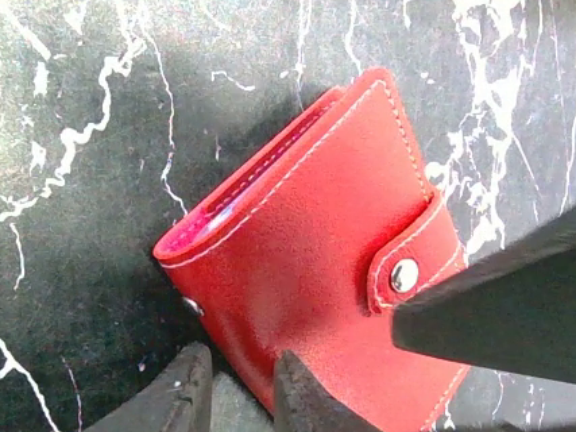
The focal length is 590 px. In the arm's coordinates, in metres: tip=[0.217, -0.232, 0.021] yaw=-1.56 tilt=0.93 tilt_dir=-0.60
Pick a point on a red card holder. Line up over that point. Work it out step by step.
Red card holder: pixel (316, 240)
Going straight down, the gripper lands at: (239, 359)
Error right in the picture ≈ 0.017 m
Error up in the picture ≈ 0.031 m
Picture right, in the arm's axes = (cos(yaw), sin(yaw)) = (cos(-1.56), sin(-1.56)) = (0.011, -1.000)
Picture up, in the arm's axes = (-sin(yaw), cos(yaw)) = (1.000, 0.011)
Move = error right × picture right + error up × picture up = 0.017 × (0.011, -1.000) + 0.031 × (1.000, 0.011) = (0.031, -0.017) m
New position = tip + move = (0.217, -0.232) + (0.031, -0.017) = (0.248, -0.249) m
Length of the move = √(0.031² + (-0.017)²) = 0.035 m
Lined up before the move (within 0.02 m)? 0.035 ≥ 0.02, so no
